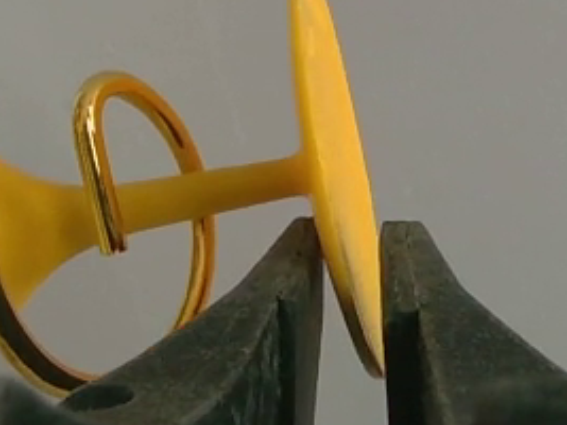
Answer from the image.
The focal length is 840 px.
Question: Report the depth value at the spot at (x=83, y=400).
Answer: 0.077 m

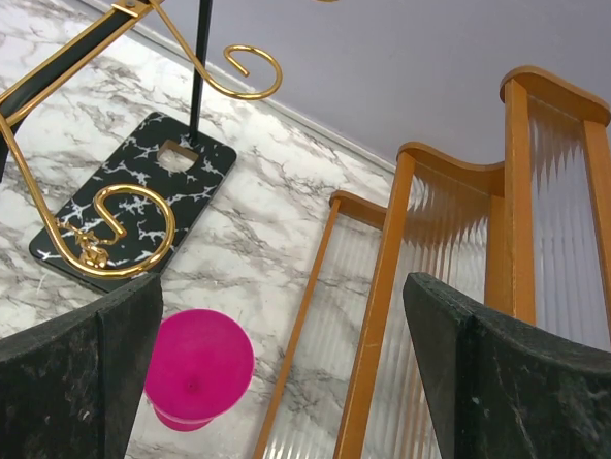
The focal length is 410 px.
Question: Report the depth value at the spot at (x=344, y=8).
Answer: 0.543 m

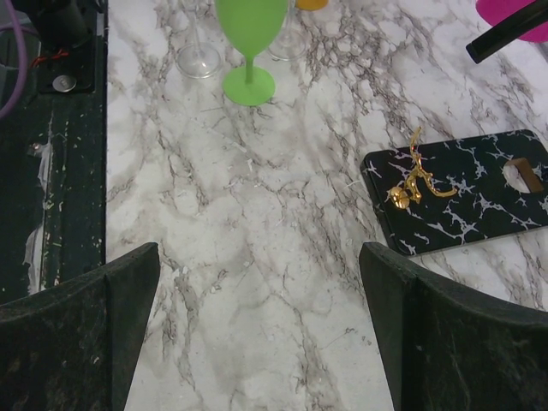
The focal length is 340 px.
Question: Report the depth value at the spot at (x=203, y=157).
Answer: 0.430 m

